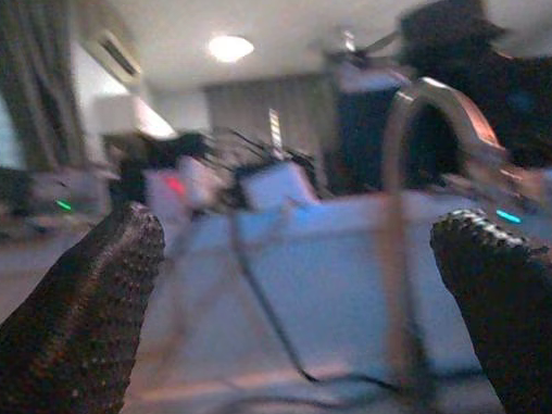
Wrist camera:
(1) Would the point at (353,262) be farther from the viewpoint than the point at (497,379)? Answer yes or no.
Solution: yes
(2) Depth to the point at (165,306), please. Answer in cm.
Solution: 50.9
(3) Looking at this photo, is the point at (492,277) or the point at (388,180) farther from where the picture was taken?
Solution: point at (388,180)
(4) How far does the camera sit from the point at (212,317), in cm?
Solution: 51.5
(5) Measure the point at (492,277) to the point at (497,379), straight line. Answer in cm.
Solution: 1.8
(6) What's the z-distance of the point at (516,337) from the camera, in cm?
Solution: 7.3
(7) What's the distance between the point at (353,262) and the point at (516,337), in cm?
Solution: 45.8
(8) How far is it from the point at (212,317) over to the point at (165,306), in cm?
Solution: 5.6
